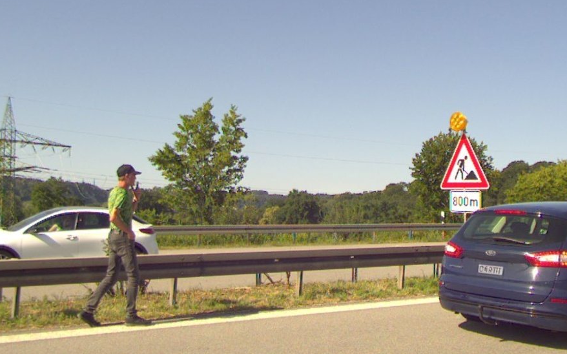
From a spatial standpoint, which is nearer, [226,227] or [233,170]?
[226,227]

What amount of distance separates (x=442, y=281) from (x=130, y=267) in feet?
11.5

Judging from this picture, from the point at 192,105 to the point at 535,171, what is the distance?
2981 cm

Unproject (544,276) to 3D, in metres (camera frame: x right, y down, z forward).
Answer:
(2.59, 0.95, 6.29)

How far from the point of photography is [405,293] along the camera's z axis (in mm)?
9392

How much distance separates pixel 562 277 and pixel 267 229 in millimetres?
22104

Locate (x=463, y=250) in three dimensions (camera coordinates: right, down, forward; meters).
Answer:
(2.01, 0.79, 7.09)

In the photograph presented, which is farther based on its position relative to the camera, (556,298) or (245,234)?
(245,234)

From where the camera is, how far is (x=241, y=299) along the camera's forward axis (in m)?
8.39

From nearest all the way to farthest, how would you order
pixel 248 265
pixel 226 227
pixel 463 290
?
pixel 463 290
pixel 248 265
pixel 226 227

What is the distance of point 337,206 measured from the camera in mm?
30095

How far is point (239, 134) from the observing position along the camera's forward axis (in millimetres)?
30180

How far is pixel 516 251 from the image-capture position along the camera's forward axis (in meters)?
6.51

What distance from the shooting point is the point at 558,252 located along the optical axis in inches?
252

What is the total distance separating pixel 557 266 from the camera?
6274 millimetres

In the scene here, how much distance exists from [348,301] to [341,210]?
69.9 ft

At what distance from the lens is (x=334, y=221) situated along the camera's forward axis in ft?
84.4

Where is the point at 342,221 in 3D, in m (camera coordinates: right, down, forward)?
(2.41, 1.77, 25.96)

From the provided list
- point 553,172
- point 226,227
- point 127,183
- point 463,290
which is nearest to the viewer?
point 463,290

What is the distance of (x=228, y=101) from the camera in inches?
1193

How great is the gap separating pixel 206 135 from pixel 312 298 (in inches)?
929

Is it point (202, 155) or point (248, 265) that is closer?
point (248, 265)

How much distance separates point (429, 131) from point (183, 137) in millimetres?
21040
